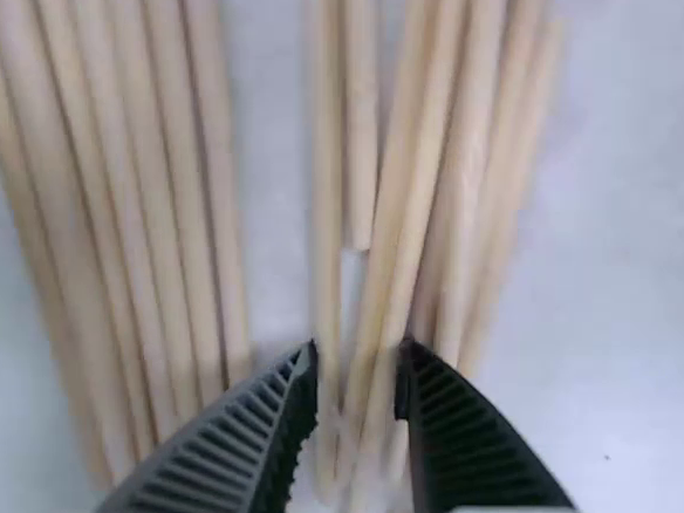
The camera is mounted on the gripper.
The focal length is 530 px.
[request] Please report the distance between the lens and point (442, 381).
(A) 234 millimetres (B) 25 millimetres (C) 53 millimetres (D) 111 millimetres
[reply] D
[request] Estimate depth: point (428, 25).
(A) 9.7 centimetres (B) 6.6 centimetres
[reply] A
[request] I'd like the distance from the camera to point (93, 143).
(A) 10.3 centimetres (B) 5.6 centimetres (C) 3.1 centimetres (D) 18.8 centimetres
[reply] A
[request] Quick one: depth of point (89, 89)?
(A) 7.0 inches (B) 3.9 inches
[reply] B
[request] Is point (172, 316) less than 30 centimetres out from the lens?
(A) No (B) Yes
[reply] B
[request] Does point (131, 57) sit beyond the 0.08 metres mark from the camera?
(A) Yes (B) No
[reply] A
